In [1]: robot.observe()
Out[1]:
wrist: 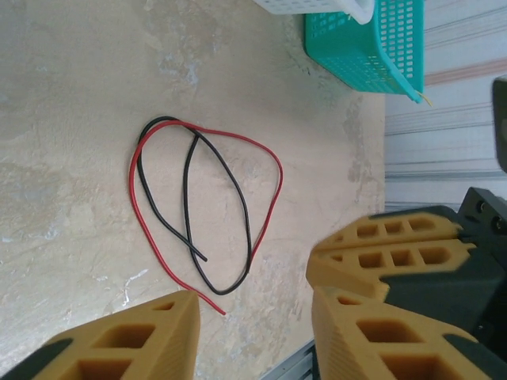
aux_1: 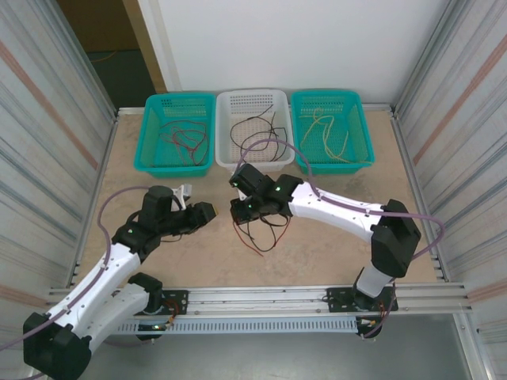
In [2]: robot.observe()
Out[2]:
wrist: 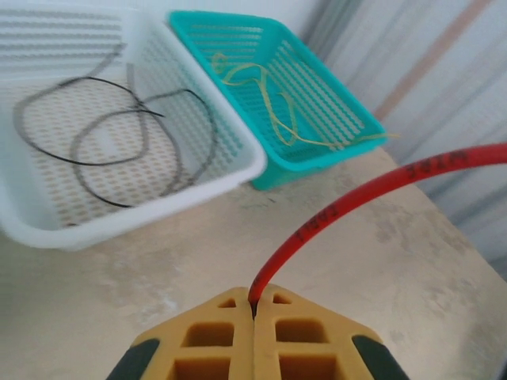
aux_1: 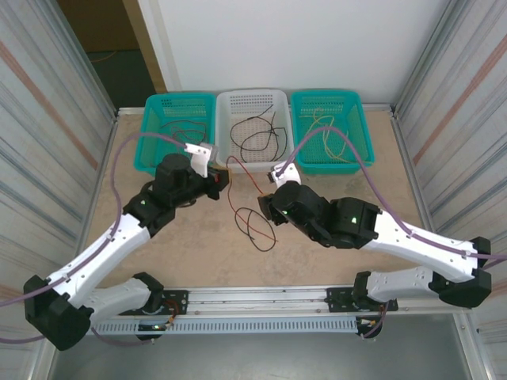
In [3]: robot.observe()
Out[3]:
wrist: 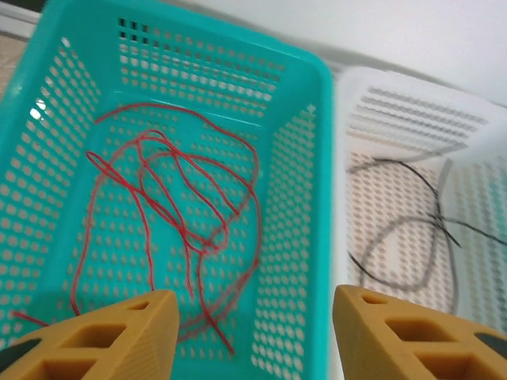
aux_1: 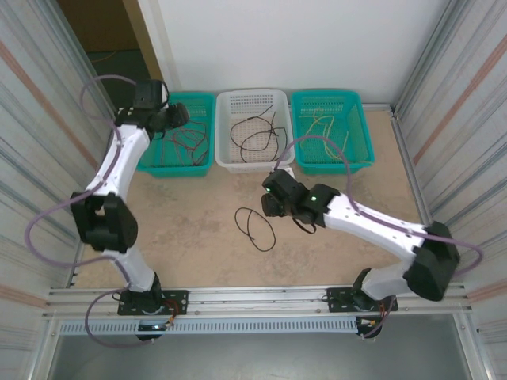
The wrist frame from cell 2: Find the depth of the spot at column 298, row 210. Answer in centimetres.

48.7 cm.

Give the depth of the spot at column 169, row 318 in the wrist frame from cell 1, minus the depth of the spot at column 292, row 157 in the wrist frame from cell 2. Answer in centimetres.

-48.0 cm.

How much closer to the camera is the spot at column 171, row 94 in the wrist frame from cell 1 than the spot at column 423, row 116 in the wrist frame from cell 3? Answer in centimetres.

12.8 cm.

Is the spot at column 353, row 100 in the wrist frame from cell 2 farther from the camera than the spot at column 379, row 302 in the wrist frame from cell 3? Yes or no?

Yes.

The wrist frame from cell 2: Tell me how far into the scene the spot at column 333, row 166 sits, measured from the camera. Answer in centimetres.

58.9 cm.

